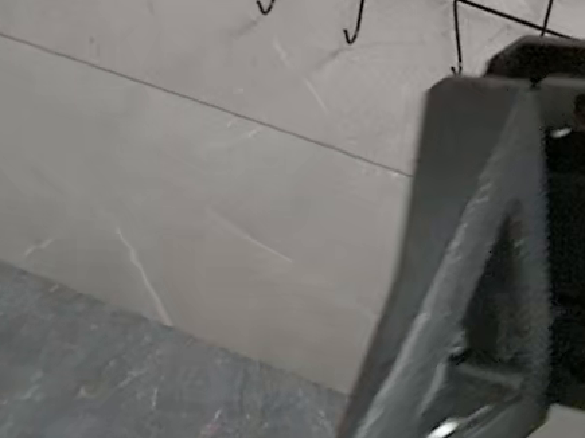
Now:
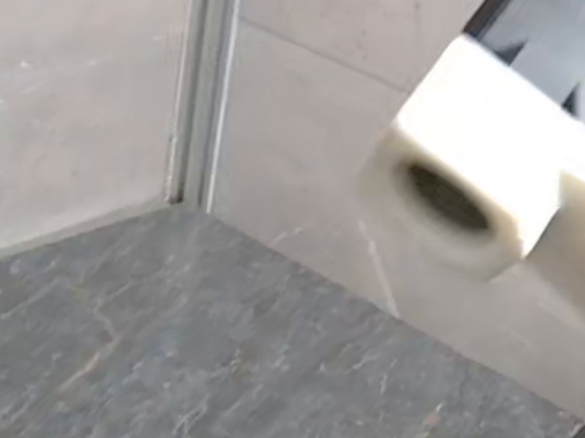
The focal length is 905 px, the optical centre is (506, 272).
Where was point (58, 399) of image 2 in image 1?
out of view
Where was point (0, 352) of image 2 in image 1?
out of view
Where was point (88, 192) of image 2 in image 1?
out of view
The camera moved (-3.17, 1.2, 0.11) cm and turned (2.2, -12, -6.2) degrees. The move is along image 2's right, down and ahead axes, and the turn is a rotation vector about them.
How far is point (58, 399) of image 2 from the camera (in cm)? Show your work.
In image 1: out of view, so can't triangulate
Depth by eye ~ 63.3 cm
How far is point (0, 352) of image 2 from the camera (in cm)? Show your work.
In image 1: out of view, so can't triangulate
Depth by eye ~ 66.0 cm
